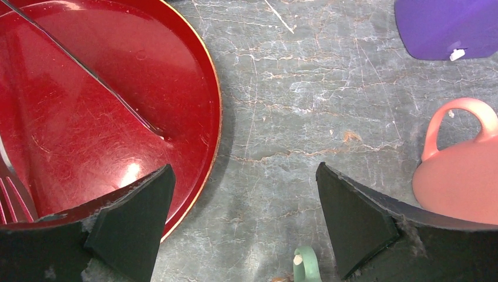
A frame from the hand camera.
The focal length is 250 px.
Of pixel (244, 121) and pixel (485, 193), pixel (485, 193) is higher.
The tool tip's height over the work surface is 10.3 centimeters.
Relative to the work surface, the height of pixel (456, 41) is 3.2 centimeters.
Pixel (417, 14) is 2.8 centimeters above the work surface.
